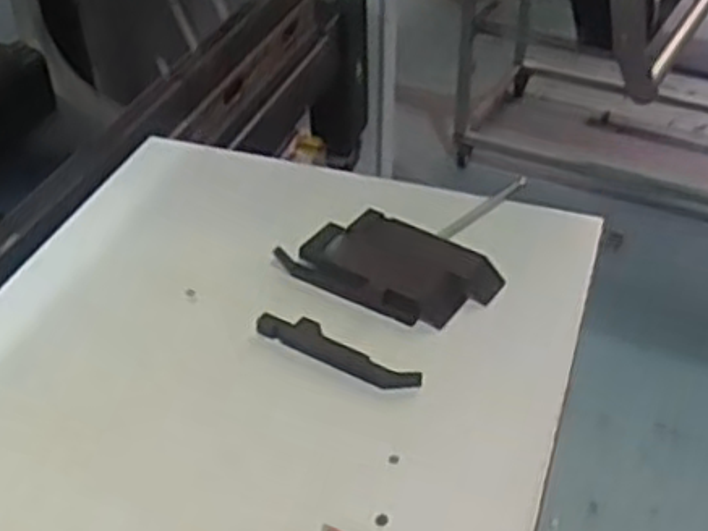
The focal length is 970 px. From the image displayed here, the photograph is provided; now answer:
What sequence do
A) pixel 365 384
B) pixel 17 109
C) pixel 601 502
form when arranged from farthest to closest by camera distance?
pixel 601 502
pixel 17 109
pixel 365 384

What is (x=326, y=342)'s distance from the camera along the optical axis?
0.802 m

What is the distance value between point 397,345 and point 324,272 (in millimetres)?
106

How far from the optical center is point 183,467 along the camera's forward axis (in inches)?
27.69

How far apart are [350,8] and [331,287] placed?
3.151 feet

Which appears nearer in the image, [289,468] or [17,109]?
[289,468]

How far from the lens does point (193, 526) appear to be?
666 mm

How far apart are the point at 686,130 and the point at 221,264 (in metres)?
2.109

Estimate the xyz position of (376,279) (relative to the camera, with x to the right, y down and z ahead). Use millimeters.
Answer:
(20, 12, 847)

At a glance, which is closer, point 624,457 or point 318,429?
point 318,429

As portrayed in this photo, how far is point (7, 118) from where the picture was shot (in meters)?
1.335

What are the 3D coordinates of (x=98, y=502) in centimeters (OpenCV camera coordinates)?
(-17.7, 16.5, 68.2)

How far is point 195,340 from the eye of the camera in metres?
0.829

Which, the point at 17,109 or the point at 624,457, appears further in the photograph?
the point at 624,457

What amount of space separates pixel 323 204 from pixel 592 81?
207.0 centimetres

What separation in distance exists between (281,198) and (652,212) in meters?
1.737

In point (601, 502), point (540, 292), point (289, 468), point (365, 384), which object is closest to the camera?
point (289, 468)

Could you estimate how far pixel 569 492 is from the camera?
5.876 feet

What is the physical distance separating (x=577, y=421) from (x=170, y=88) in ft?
3.770

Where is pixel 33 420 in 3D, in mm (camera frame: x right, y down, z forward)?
(-237, 115, 731)

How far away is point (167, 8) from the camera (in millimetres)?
1912

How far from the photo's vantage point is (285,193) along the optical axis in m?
0.934

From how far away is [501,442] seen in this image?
730 mm
